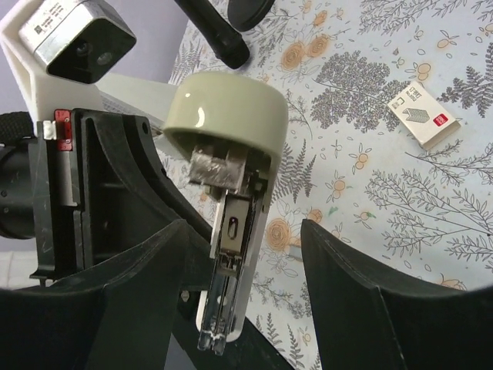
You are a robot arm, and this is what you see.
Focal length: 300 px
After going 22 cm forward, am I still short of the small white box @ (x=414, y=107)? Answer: no
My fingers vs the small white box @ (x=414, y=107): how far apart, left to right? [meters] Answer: 0.146 m to the right
